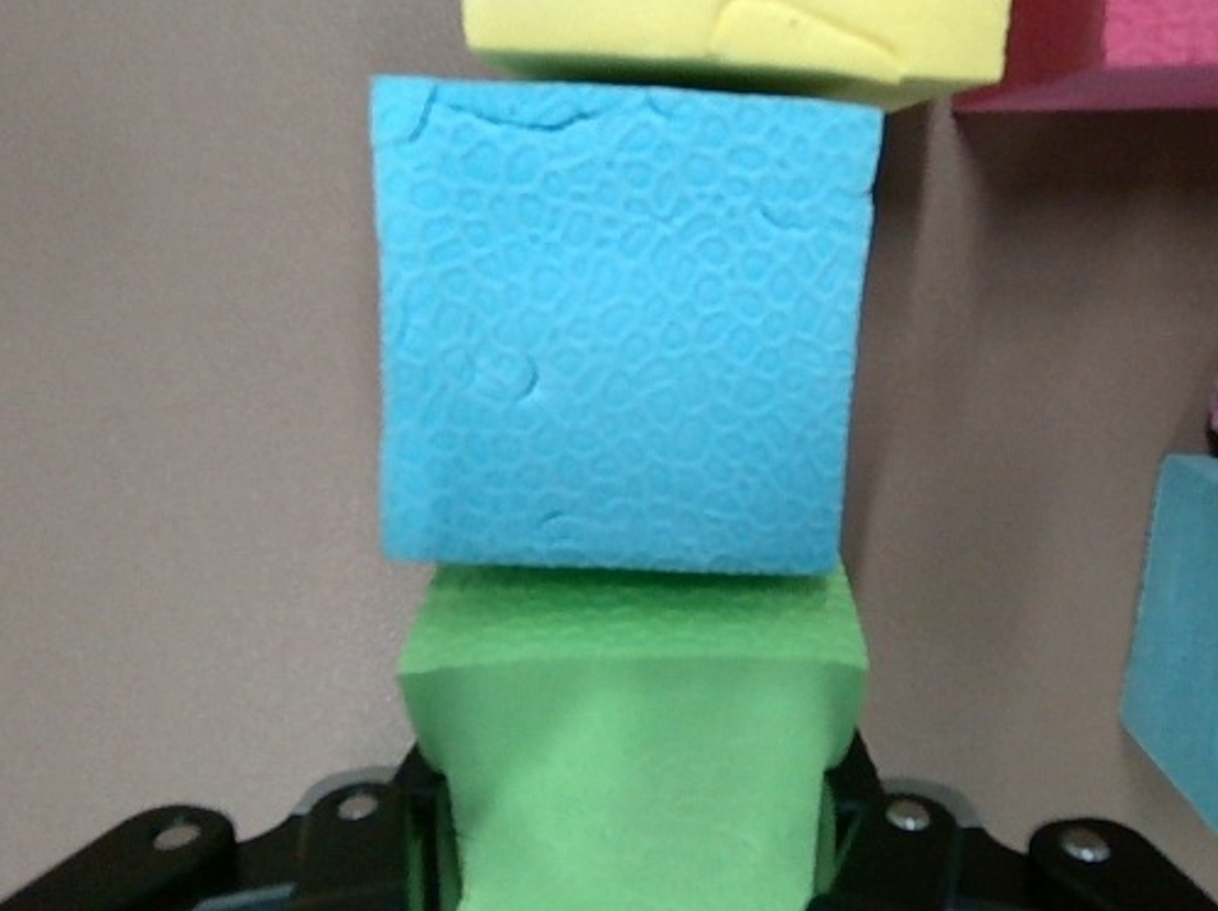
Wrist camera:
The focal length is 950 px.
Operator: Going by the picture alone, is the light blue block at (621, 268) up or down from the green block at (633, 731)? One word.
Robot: up
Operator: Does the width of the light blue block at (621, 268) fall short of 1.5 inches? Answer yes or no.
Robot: no
